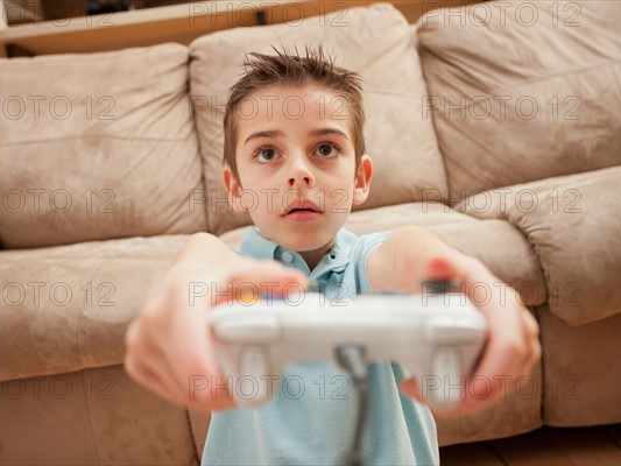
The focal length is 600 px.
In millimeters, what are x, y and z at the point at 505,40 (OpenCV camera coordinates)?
(615, -609, 1905)

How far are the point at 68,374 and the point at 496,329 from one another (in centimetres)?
106

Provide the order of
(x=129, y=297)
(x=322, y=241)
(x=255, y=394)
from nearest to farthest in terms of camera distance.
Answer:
(x=255, y=394) → (x=322, y=241) → (x=129, y=297)

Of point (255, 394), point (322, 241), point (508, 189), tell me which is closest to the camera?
point (255, 394)

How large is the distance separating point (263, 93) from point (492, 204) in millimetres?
931

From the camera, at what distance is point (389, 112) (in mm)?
1835

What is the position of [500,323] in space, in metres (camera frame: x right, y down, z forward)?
(0.12, 0.06, 0.38)

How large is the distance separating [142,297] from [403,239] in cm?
71

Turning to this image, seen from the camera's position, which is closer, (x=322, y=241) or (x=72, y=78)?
(x=322, y=241)

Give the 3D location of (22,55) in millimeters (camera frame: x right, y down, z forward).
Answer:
(-1241, -766, 2572)

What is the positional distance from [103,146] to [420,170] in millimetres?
948

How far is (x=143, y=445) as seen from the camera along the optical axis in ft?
4.01

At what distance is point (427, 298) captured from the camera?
0.37 m

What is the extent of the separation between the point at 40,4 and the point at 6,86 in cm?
120

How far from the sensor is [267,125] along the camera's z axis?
0.72 metres

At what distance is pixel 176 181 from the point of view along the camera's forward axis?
1.82 meters

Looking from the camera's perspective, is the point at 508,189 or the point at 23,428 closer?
the point at 23,428

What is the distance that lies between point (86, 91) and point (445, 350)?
1730mm

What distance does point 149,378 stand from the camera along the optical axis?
396mm

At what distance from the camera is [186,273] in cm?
42

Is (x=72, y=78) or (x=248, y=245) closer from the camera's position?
(x=248, y=245)

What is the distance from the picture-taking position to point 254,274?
1.26 ft

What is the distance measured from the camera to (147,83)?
1897 millimetres
